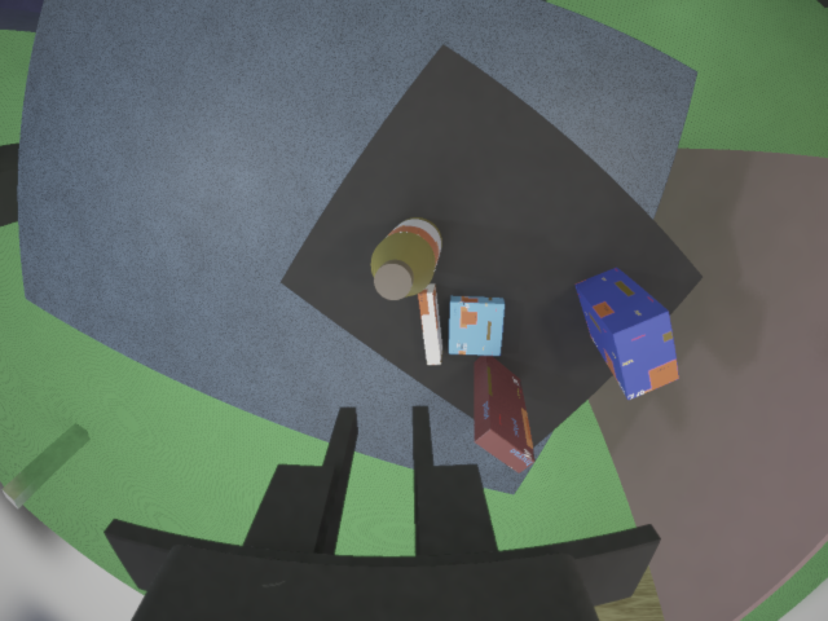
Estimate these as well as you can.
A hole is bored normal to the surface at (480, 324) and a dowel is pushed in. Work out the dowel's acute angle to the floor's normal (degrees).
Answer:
0
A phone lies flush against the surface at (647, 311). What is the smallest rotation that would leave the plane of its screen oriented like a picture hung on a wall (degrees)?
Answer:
0
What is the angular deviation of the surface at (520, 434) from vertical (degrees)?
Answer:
0
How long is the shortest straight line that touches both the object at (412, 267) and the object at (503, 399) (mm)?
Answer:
131
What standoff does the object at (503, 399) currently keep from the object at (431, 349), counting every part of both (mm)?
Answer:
42
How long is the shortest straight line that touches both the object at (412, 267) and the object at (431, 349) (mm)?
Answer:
23
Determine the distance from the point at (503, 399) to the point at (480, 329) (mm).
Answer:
87
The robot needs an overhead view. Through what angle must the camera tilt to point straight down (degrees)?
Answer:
23
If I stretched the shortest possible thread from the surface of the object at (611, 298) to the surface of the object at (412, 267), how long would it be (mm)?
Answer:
163
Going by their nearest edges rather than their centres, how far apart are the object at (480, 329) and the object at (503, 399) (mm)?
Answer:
5
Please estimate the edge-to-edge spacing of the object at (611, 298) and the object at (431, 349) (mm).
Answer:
166
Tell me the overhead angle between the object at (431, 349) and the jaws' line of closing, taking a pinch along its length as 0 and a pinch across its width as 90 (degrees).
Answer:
84
